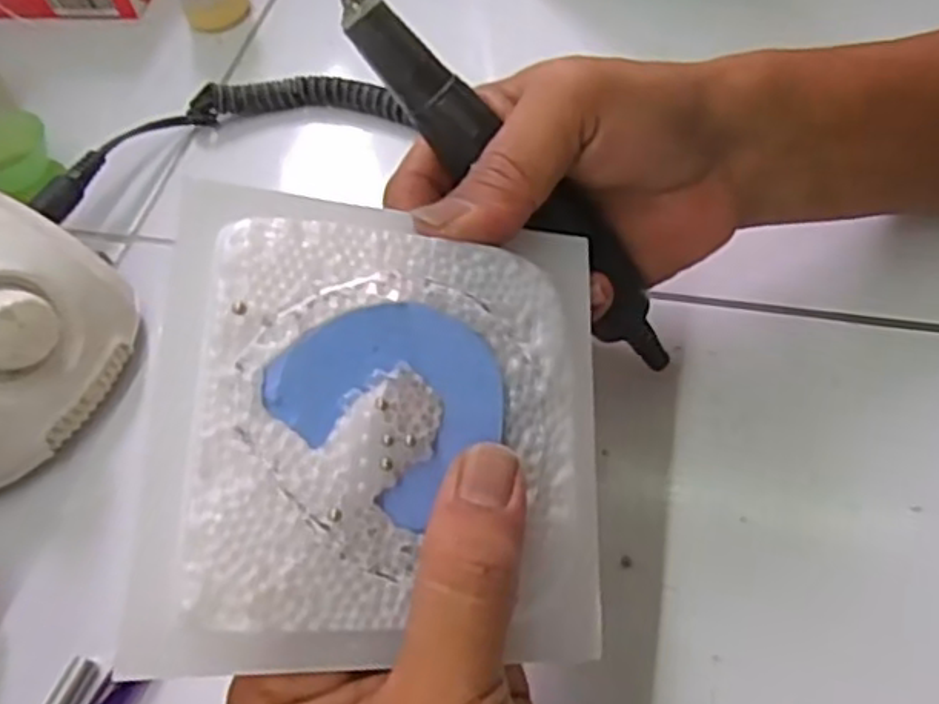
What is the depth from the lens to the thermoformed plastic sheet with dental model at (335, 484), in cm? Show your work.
Opposite edges: (332, 201), (332, 673)
Actual size parallel to the image plane ≈ 13.0 cm
Size in the image = 673 − 201 = 472 px
Focal length ≈ 860 px
Depth = focal length × actual size ÷ size in the image = 860 × 13.0 ÷ 472 = 23.7 cm
